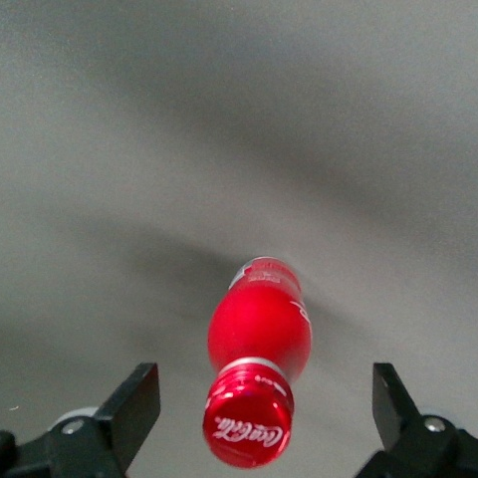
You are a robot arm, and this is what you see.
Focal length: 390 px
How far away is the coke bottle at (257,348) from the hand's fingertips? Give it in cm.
1.3
